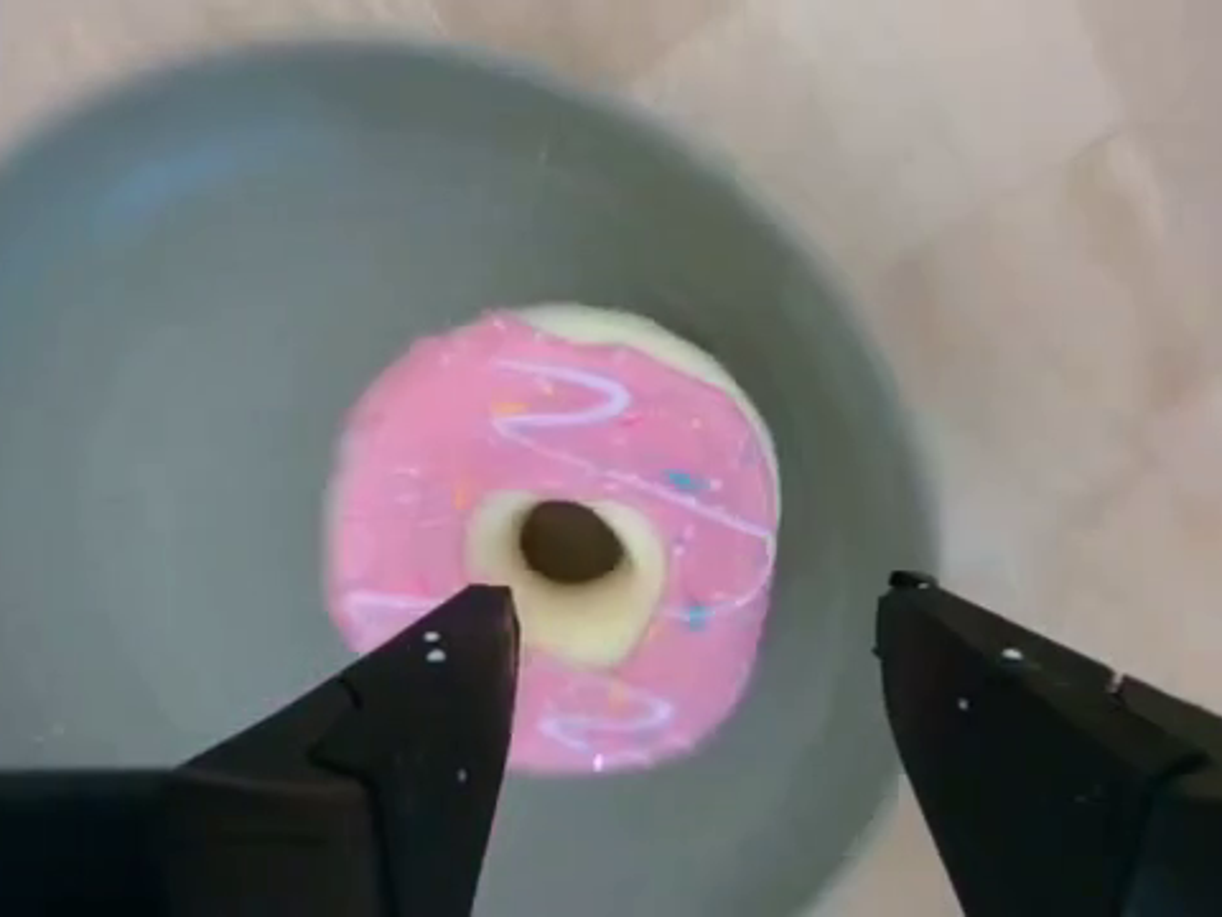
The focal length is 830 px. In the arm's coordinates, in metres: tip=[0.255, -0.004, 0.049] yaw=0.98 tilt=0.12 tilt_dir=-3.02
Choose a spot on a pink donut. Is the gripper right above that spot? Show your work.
Pink donut: at (558, 533)
Spot straight below the gripper: (693, 538)
Offset right in the picture ≈ -0.023 m
Offset up in the picture ≈ -0.003 m
Picture right, in the arm's axes = (cos(yaw), sin(yaw)) = (cos(0.98), sin(0.98)) = (0.557, 0.830)
Picture up, in the arm's axes = (-sin(yaw), cos(yaw)) = (-0.830, 0.557)
Move = offset right × picture right + offset up × picture up = -0.023 × (0.557, 0.830) + (-0.003) × (-0.830, 0.557) = (-0.010, -0.021) m
Target = tip + move = (0.255, -0.004) + (-0.010, -0.021) = (0.245, -0.025) m
Length of the move = √((-0.010)² + (-0.021)²) = 0.023 m
Lined up (within 0.02 m)? 0.023 ≥ 0.02, so no
